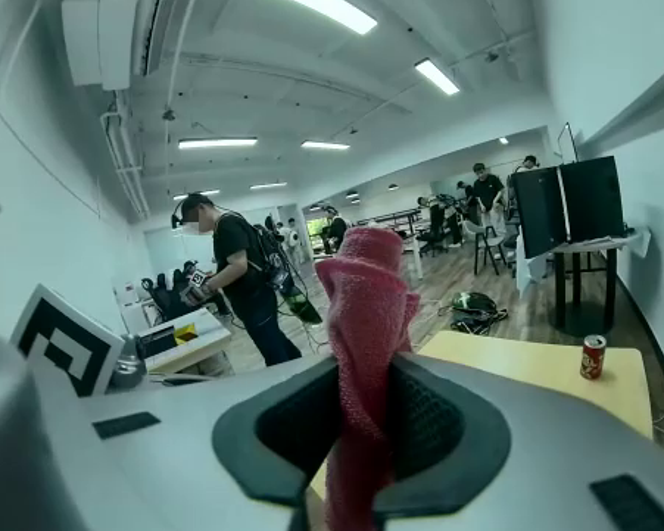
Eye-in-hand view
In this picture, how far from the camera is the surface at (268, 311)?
1.417 m.
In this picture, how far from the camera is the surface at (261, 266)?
1.377 m.
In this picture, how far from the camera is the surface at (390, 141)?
4.782 m.
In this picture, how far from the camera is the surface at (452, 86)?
2.305 m.
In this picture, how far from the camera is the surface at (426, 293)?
2.787 m.
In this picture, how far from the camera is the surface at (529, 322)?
1.449 m.
